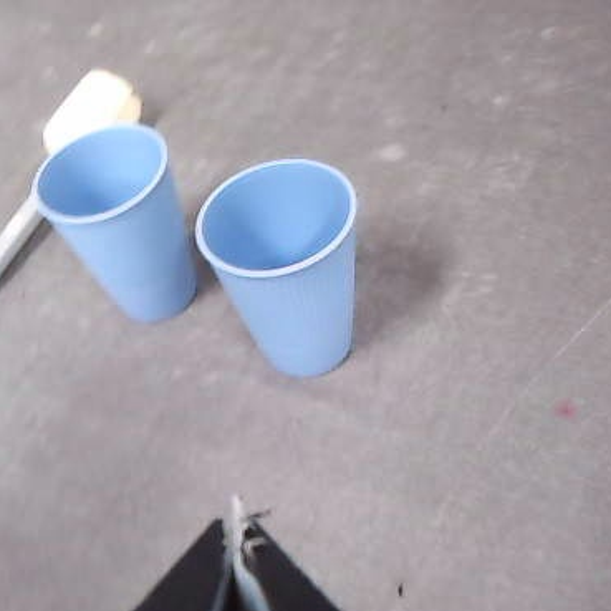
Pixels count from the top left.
gripper advance to level with the cup located at x=103, y=189 (cm): 38.1
L/R of the cup located at x=103, y=189 w.r.t. gripper: left
the cup located at x=103, y=189 up/down from approach axis (gripper frame) (cm): 2.2 up
